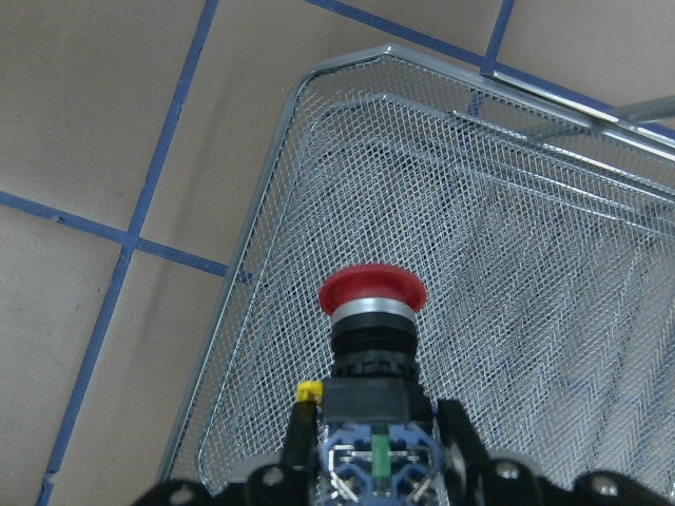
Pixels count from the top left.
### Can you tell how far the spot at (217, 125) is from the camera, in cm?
About 40.3 cm.

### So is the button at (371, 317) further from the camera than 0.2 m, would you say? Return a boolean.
False

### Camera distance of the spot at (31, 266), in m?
About 0.391 m.

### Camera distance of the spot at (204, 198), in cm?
About 40.2 cm.

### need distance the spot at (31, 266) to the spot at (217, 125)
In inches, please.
About 7.3 in.

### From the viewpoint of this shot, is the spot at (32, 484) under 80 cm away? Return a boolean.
True

